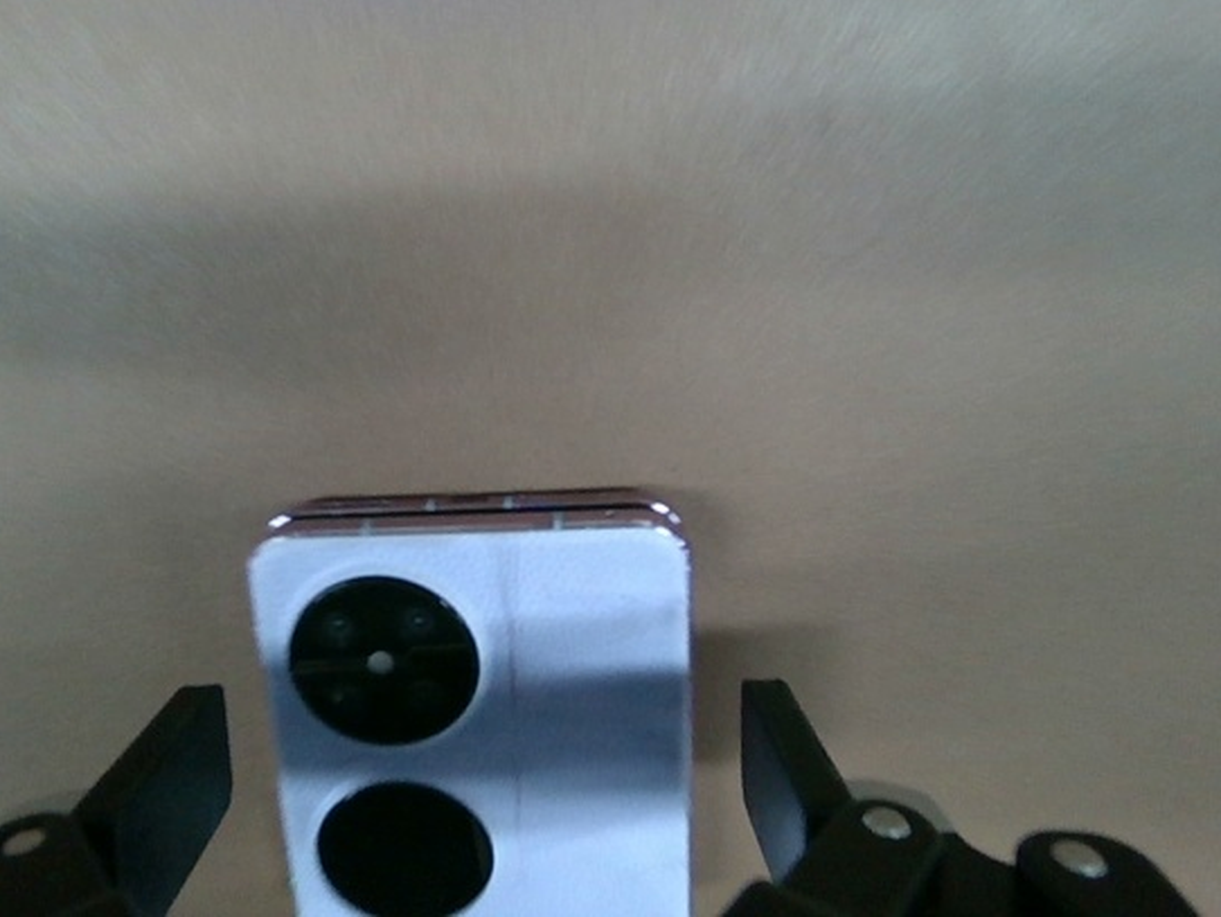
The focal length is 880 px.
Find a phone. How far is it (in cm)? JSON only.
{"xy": [476, 656], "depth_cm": 14.0}
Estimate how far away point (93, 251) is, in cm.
14.3
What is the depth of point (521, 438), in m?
0.149
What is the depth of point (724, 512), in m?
0.152
